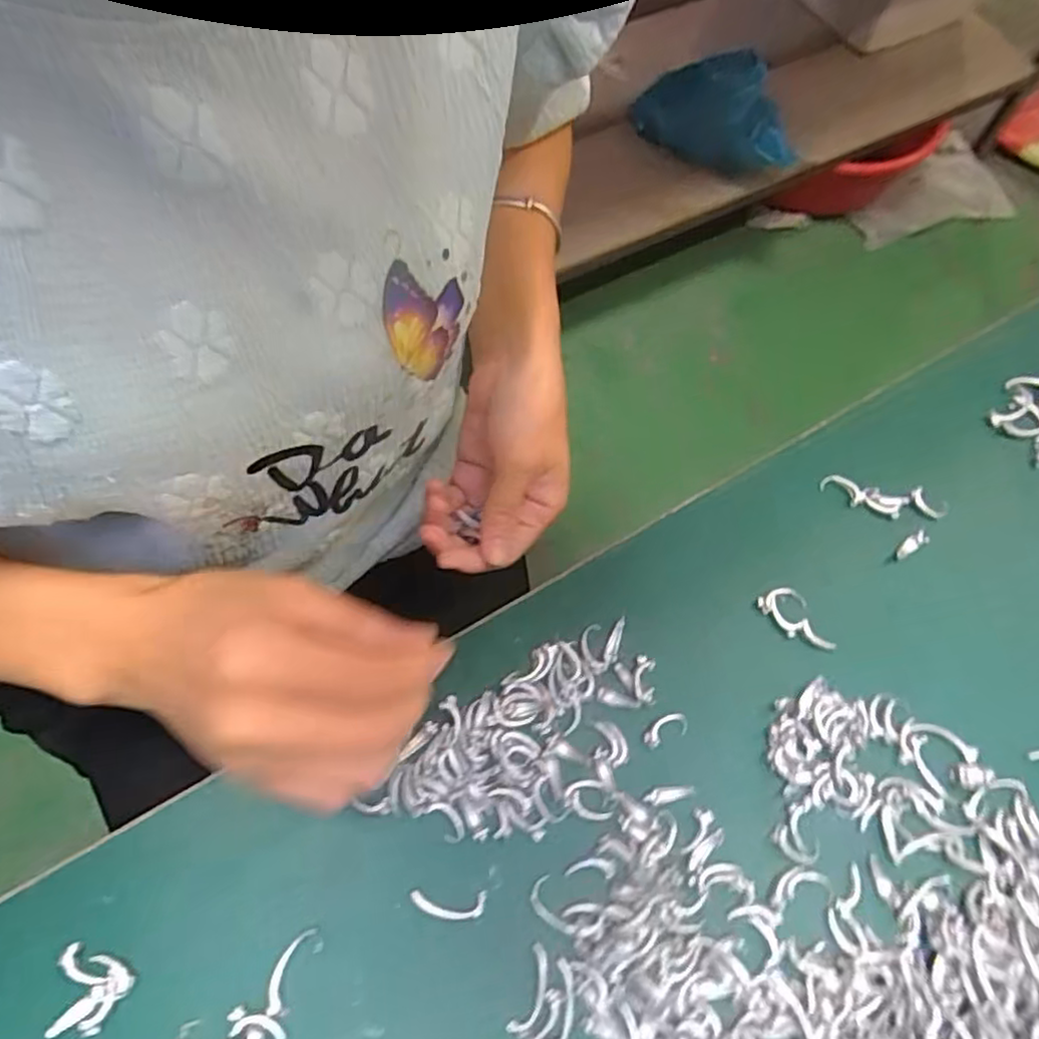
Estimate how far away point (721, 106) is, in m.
1.083
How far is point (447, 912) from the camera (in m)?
0.270
